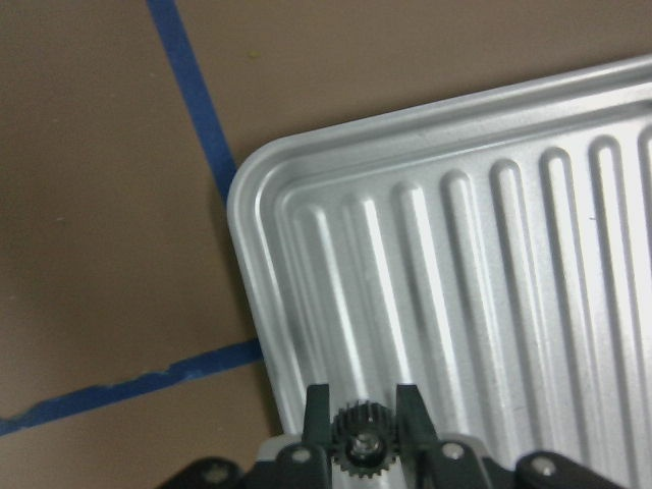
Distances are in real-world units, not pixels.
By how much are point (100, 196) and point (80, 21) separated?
0.066 metres

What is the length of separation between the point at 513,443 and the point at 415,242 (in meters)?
0.100

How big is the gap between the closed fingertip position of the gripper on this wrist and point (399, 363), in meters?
0.045

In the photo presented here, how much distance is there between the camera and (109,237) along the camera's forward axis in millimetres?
192

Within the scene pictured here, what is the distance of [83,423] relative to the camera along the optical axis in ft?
0.672

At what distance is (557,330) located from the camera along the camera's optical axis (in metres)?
0.199

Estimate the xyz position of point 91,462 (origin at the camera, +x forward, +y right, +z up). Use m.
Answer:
(0.208, -0.104, -0.096)

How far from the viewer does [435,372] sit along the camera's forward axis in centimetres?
20.1

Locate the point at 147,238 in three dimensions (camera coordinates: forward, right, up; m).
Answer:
(0.192, -0.073, 0.002)

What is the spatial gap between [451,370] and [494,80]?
119 millimetres

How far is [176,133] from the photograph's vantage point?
0.608 ft

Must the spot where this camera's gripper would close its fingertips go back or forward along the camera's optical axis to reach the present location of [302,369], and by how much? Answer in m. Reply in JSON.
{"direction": "forward", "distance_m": 0.040}

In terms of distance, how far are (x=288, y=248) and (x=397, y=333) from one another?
0.190ft

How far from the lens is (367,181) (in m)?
0.188

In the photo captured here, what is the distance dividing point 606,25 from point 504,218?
0.083 m

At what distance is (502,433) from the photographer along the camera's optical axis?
0.206m

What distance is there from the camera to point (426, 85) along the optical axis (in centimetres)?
18.4

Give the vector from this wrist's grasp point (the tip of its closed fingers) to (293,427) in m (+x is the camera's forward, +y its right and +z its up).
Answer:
(0.036, -0.026, -0.018)

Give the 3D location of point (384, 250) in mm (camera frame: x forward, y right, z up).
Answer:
(192, 23, -2)

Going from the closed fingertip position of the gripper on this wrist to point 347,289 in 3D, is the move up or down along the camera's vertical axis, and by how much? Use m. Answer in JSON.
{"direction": "up", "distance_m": 0.039}

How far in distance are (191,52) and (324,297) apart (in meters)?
0.109

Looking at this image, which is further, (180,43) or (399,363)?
(399,363)

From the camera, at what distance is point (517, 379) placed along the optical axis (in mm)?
202
